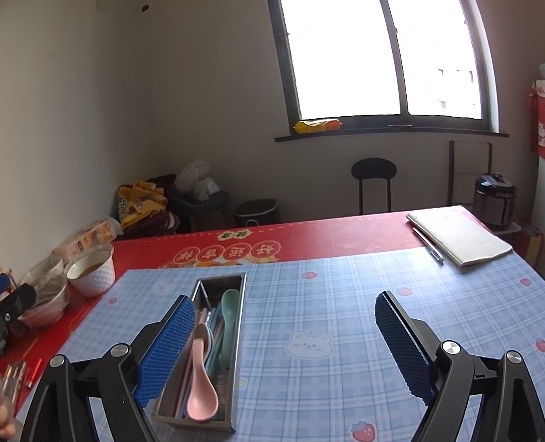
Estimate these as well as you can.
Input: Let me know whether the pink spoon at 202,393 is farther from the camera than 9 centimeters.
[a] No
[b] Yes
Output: b
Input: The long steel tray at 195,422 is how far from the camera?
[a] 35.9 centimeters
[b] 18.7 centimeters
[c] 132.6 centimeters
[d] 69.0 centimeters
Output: b
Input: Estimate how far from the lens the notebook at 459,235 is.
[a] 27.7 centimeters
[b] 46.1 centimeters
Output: b
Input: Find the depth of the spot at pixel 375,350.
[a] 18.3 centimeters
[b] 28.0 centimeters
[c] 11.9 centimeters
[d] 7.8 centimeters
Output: b
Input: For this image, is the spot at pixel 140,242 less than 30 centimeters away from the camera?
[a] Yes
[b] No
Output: b
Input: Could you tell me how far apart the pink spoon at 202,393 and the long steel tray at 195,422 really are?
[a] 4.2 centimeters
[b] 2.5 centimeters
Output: a
